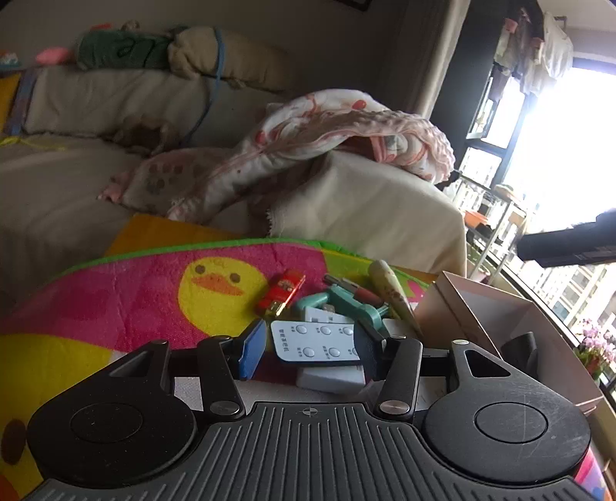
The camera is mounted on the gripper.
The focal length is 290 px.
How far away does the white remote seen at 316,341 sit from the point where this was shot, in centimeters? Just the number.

20.2

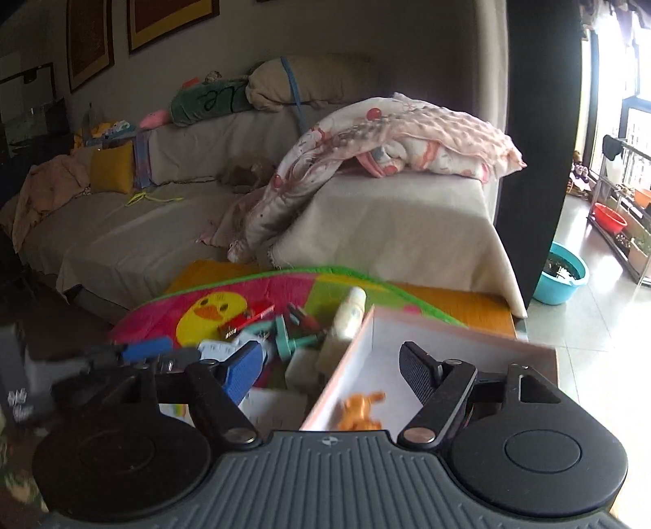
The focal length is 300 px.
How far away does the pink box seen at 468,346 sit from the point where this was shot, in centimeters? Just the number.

26.9

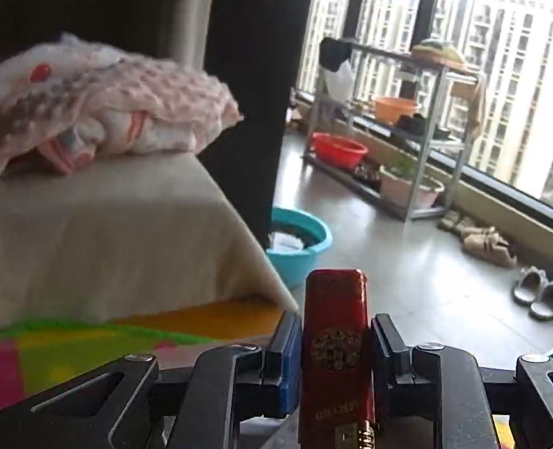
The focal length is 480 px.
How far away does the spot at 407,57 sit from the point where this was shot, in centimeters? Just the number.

212.6

